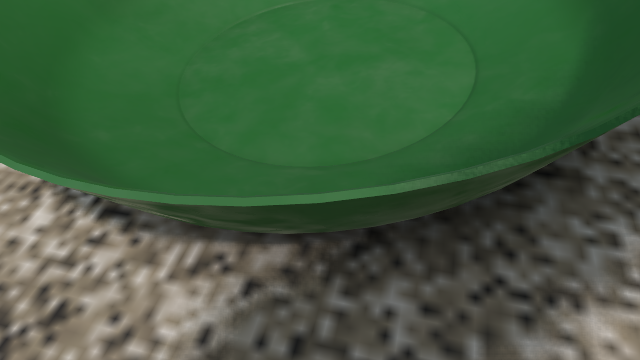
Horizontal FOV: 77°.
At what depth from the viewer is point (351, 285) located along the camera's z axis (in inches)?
10.76

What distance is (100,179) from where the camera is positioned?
10.78 inches

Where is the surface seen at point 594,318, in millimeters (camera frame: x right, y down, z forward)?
(165, 83, 243)

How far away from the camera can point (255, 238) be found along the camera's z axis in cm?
30.7

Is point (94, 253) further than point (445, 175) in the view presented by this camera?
Yes

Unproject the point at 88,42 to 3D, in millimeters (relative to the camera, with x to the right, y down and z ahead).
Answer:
(-251, -149, 439)

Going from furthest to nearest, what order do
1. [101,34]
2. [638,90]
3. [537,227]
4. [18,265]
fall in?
[101,34]
[18,265]
[537,227]
[638,90]

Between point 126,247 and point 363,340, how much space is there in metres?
0.194

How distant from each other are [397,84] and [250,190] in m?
0.198

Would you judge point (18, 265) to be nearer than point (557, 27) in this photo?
Yes

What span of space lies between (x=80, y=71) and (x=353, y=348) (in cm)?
37.4

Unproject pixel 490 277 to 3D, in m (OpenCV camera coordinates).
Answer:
(0.112, 0.064, 0.267)

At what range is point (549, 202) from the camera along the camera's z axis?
0.303 m

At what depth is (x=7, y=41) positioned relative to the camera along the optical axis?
354 mm

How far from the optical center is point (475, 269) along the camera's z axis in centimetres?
27.2

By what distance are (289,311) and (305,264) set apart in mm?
36

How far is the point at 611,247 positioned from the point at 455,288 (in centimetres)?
11.1

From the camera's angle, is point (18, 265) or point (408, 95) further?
point (408, 95)

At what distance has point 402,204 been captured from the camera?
181mm

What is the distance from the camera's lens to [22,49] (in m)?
0.364

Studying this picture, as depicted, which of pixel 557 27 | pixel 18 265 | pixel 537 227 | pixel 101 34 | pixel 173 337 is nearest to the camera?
pixel 173 337

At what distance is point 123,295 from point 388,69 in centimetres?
32.2

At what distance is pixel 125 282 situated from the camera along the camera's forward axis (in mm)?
292
